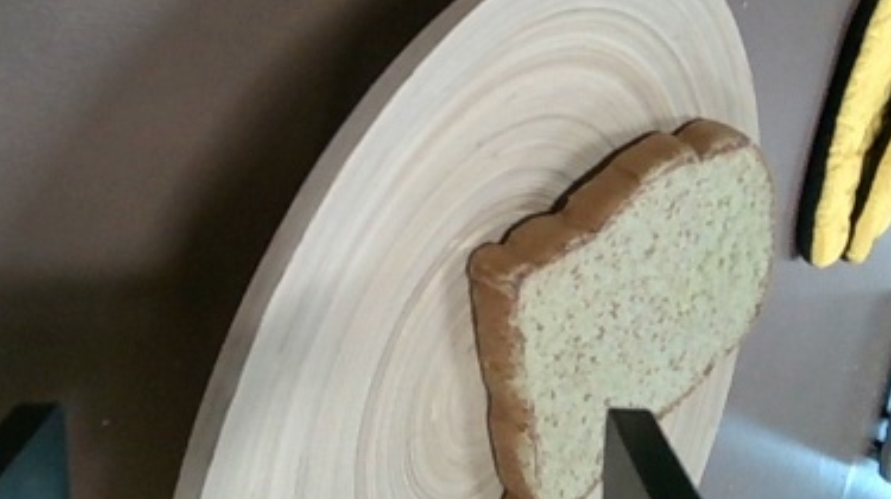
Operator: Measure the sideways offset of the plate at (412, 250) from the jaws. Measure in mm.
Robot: right by 16 mm
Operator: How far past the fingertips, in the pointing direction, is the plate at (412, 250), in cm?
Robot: 9.1 cm
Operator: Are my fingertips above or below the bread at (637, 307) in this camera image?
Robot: below
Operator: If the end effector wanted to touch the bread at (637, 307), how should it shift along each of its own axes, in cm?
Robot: right by 9.7 cm; down by 2.0 cm; forward by 16.1 cm
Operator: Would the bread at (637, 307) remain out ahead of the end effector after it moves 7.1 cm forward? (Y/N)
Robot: Y
